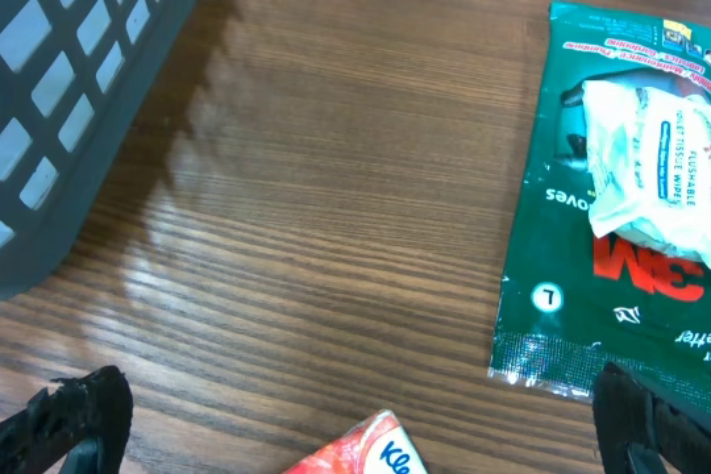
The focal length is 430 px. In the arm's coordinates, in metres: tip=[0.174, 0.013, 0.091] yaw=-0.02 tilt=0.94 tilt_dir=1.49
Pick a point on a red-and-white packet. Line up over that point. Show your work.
Red-and-white packet: pixel (375, 449)
Where the gripper would land: (348, 426)
Error right in the image: about 0.011 m
Error up in the image: about -0.010 m
Image right, in the arm's axes = (cos(yaw), sin(yaw)) = (cos(-0.02), sin(-0.02)) = (1.000, -0.020)
Image up, in the arm's axes = (-sin(yaw), cos(yaw)) = (0.020, 1.000)
Move = error right * image right + error up * image up = 0.011 * (1.000, -0.020) + (-0.010) * (0.020, 1.000) = (0.011, -0.010) m
Target = tip + move = (0.174, 0.013) + (0.011, -0.010) = (0.185, 0.003) m
Distance to move = sqrt(0.011^2 + (-0.010)^2) = 0.015 m
Lined up before the move (within 0.02 m)? 0.015 < 0.02, so yes
